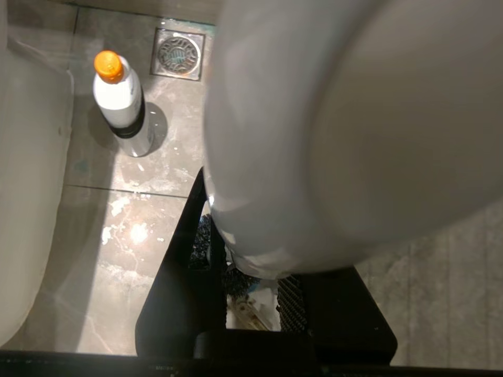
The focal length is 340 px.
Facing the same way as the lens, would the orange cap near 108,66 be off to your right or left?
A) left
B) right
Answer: A
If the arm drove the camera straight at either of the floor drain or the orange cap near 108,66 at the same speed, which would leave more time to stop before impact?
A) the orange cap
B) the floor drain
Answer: B
